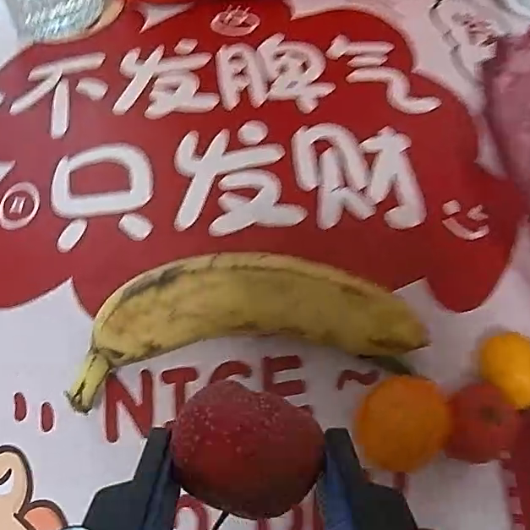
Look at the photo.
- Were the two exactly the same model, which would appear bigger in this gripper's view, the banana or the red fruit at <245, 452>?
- The red fruit
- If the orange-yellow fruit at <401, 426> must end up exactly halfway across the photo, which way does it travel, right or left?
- Left
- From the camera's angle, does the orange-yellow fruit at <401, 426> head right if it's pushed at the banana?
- No
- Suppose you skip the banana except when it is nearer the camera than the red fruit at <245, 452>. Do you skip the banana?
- Yes
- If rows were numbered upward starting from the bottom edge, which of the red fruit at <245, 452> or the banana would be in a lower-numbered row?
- The red fruit
